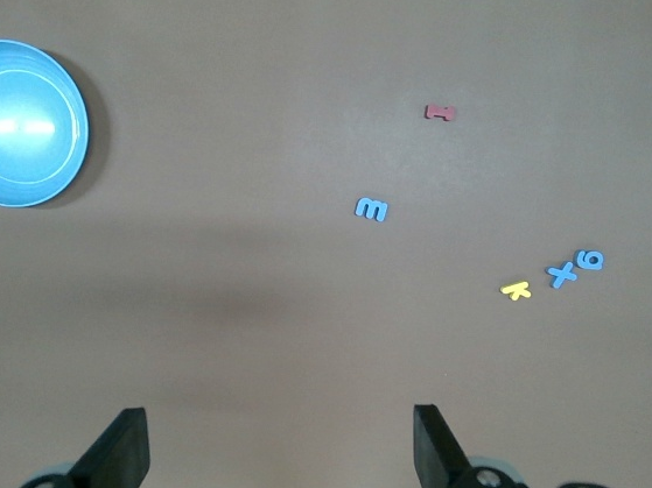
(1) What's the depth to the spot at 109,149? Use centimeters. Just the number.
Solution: 56.9
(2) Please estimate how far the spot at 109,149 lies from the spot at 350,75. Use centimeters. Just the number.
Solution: 32.0
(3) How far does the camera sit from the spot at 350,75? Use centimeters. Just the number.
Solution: 55.7
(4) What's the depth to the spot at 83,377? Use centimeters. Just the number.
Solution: 61.5
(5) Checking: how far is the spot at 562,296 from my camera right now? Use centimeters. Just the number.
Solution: 60.0
